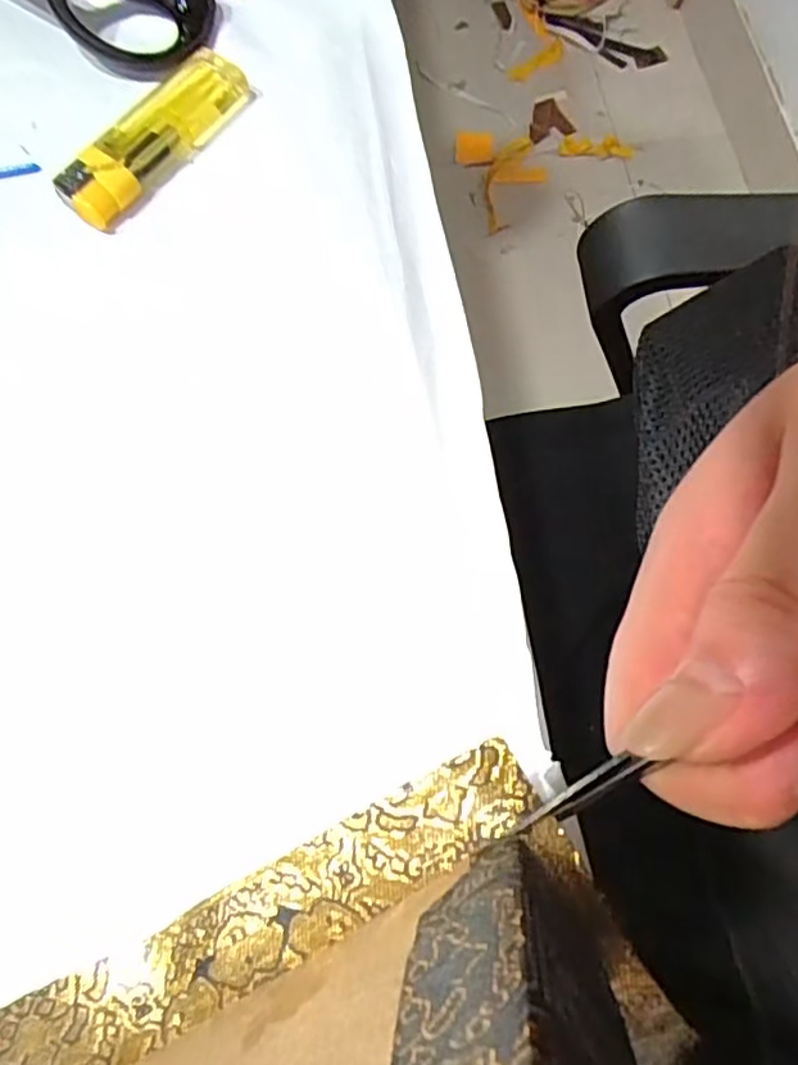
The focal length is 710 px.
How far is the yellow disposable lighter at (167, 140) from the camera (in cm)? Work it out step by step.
Opposite edges: (74, 212), (236, 65)
True span: about 7.4 cm
Span in pixels = sqrt((236 - 74)^2 + (212 - 65)^2) = 219 px
Depth = focal length * true span / span in pixels = 710 * 7.4 / 219 = 24.0 cm
